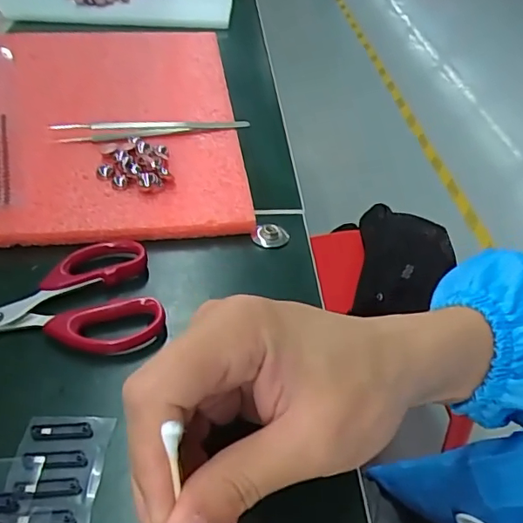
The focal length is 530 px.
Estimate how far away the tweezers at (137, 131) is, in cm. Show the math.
Opposite edges: (49, 129), (249, 123)
Real span across the view ~ 15.8 cm
Span in the image = sqrt((249 - 49)**2 + (129 - 123)**2) = 200 px
Distance = focal length * real span / span in the image = 530 * 15.8 / 200 = 41.9 cm
